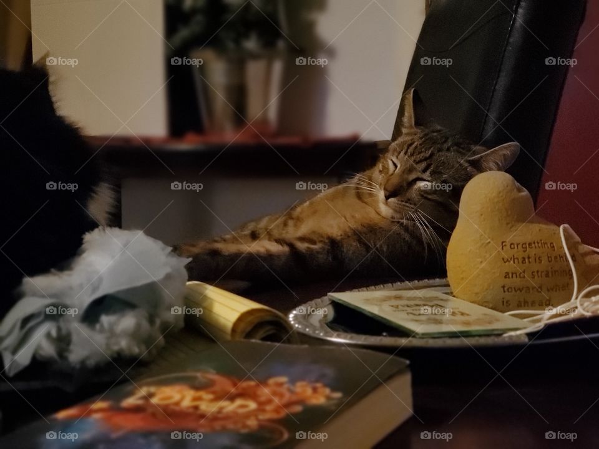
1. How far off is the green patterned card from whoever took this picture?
Close to 60.1 centimetres.
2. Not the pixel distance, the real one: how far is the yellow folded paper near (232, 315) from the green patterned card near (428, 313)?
About 14.2 centimetres, straight-line.
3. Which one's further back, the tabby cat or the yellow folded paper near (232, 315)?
The tabby cat, by depth.
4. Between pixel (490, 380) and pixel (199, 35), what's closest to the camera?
It looks like pixel (490, 380) is nearer.
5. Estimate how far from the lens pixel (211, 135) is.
Around 91.9 centimetres.
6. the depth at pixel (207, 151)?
About 92.6 centimetres from the camera.
